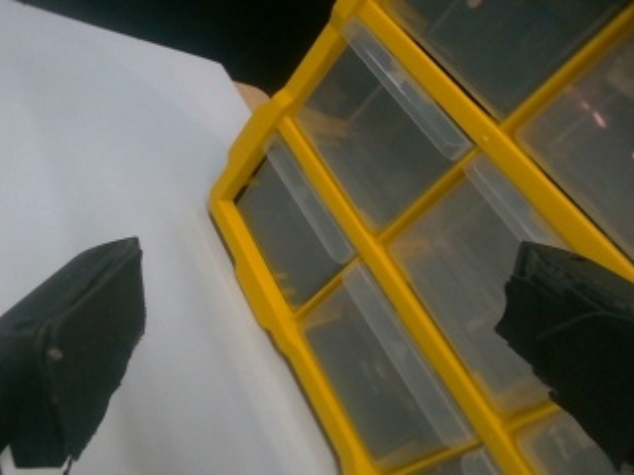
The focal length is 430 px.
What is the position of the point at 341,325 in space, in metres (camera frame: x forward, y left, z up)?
(0.298, -0.016, -0.060)

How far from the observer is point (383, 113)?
0.272 meters

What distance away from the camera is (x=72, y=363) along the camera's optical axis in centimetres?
6.2

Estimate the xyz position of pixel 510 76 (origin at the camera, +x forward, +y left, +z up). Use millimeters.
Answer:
(228, -98, 83)

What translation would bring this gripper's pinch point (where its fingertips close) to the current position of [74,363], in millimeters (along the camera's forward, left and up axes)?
(-50, 36, -13)

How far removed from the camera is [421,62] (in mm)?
247

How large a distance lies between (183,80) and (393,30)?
0.331 m

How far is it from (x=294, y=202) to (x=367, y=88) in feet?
0.317

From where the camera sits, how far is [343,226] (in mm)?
286

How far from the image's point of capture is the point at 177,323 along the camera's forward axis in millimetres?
291

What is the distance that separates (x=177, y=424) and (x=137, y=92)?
1.114 feet

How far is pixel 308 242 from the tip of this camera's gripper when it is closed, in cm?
20.3

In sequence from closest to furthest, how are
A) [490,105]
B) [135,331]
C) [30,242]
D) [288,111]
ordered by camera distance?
[135,331]
[490,105]
[30,242]
[288,111]

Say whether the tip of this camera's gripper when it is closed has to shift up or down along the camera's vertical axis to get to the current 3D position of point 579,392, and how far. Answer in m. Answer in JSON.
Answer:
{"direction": "down", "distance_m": 0.020}

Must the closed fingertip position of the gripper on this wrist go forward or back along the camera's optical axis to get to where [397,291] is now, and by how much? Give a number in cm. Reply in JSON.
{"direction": "forward", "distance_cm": 15.1}

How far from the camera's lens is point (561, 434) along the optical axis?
215mm

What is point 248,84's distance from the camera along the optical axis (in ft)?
2.103

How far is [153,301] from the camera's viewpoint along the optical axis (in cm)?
29.0

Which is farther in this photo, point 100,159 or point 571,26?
point 100,159

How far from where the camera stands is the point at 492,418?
9.13 inches

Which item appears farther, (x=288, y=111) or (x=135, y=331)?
(x=288, y=111)

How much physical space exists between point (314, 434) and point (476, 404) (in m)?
0.120

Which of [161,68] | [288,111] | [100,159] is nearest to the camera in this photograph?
[288,111]

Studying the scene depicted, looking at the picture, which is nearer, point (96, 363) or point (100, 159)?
point (96, 363)

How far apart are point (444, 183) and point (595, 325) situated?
0.589 ft

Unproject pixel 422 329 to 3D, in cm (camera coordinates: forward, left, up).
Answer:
(25.4, -6.0, -5.3)

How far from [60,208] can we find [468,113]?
27.1cm
